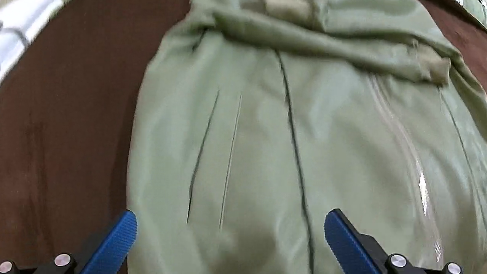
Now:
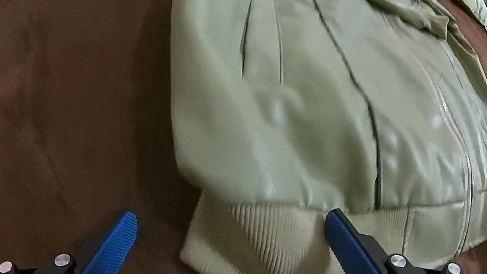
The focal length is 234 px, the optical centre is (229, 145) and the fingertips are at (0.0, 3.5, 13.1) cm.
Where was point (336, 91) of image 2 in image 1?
[275, 230]
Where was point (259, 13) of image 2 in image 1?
[215, 134]
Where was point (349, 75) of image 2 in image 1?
[300, 200]
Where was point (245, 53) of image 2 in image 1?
[193, 194]
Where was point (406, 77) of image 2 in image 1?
[380, 175]
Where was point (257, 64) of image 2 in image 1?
[201, 209]
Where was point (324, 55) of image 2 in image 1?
[277, 179]
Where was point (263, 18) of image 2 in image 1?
[218, 142]
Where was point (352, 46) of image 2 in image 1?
[320, 149]
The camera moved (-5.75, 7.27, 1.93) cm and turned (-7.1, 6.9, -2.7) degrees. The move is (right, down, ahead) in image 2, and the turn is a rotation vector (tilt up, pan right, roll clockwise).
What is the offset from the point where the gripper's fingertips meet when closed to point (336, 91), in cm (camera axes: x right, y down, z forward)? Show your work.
In image 1: (275, 230)
Lens distortion: too large to triangulate
Depth by eye ≈ 13.6 cm
Right of the camera ≈ 6.9 cm
Down from the camera ≈ -3.4 cm
From the fingertips = (right, down, depth) − fingertips = (6.9, -3.4, 13.6) − (0.0, 3.5, 13.1) = (6.9, -6.9, 0.5) cm
Between the fingers? no
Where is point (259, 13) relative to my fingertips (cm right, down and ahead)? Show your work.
In image 1: (215, 134)
Lens distortion: too large to triangulate
Depth by eye ≈ 16.5 cm
Right of the camera ≈ 2.4 cm
Down from the camera ≈ -10.5 cm
From the fingertips = (right, down, depth) − fingertips = (2.4, -10.5, 16.5) − (0.0, 3.5, 13.1) = (2.4, -14.0, 3.4) cm
Between the fingers? no
